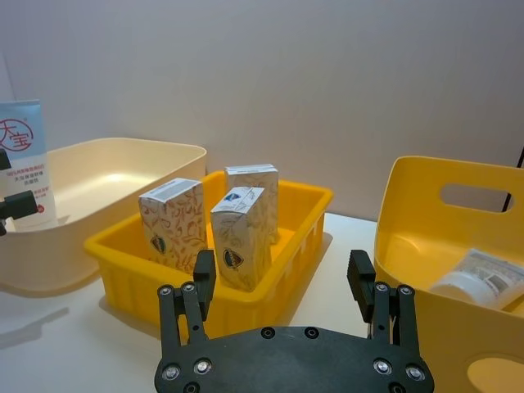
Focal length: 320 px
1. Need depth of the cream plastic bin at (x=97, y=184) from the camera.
60.9 cm
